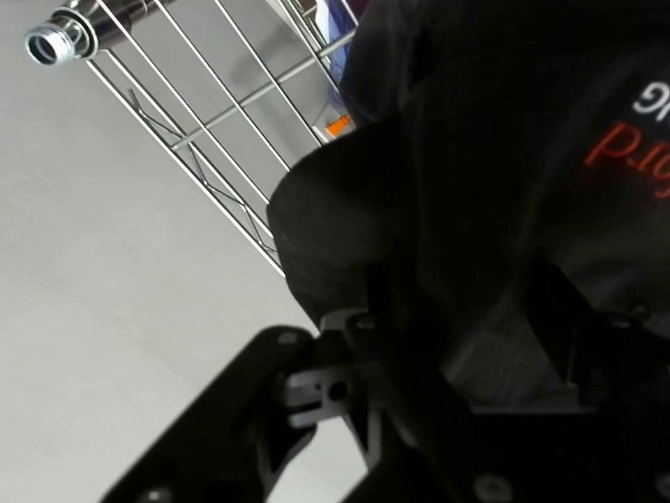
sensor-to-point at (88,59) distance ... 12.2 in
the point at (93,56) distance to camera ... 12.3 in
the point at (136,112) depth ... 13.2 in
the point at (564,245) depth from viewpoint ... 5.7 in
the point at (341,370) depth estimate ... 4.6 in
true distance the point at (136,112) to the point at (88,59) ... 1.5 in
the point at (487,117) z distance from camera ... 5.4 in
